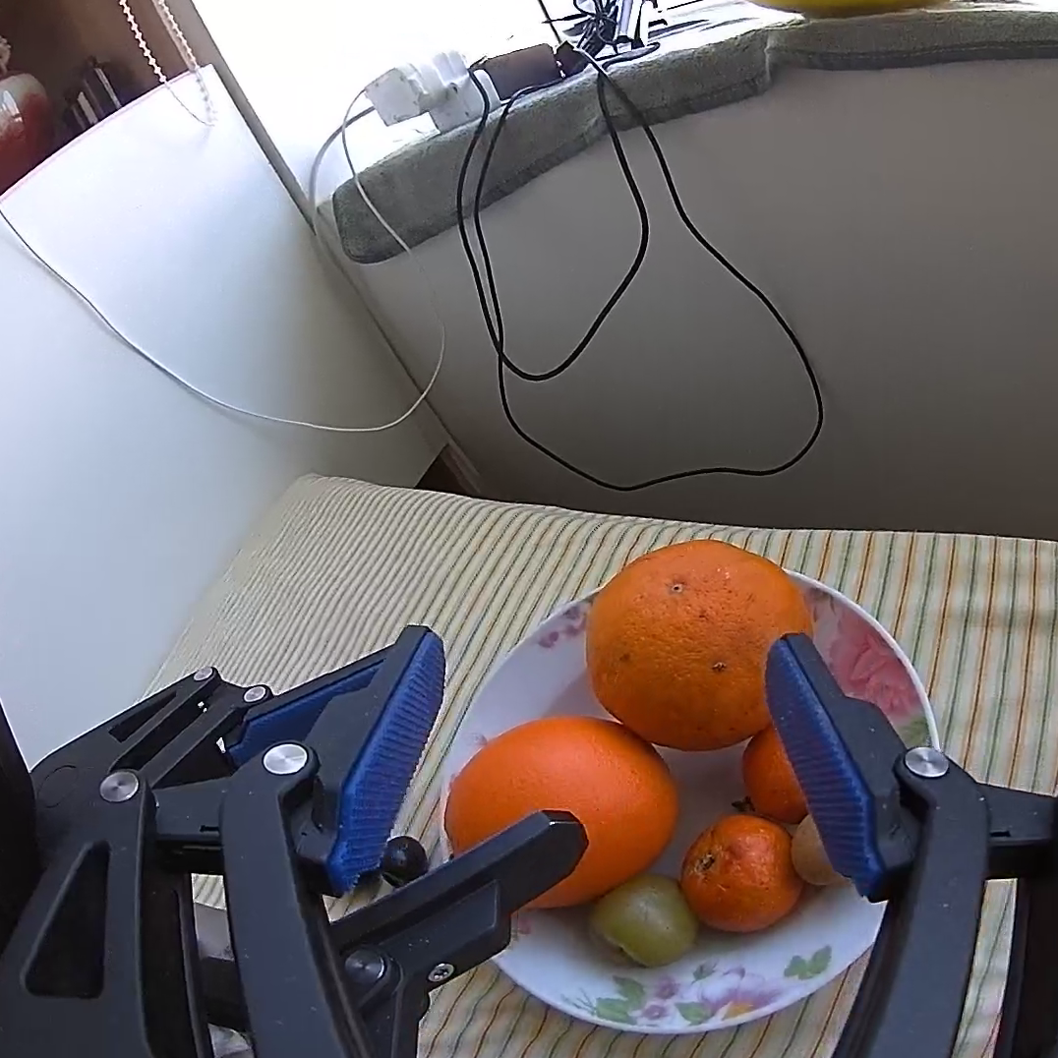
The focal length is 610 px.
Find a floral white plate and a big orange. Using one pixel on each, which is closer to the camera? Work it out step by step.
Floral white plate: pixel (734, 980), depth ≈ 13.3 cm
Big orange: pixel (685, 625), depth ≈ 17.4 cm
Comparison: 13.3 < 17.4
Closer: floral white plate
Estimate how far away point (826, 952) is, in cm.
12.6
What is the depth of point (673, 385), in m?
0.490
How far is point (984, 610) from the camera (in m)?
0.202
